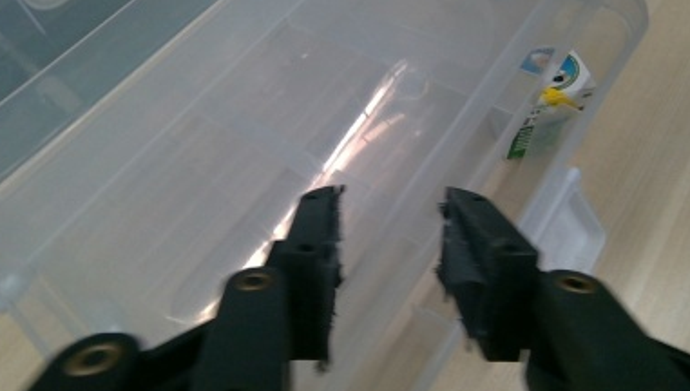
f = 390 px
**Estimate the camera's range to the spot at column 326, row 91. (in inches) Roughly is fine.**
roughly 14 in

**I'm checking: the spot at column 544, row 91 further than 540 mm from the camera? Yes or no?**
no

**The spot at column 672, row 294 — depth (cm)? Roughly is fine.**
roughly 23 cm

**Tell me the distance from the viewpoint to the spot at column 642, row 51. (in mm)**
roughly 328 mm

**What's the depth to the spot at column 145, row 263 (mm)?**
roughly 303 mm

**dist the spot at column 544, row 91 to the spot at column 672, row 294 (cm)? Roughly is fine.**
roughly 15 cm

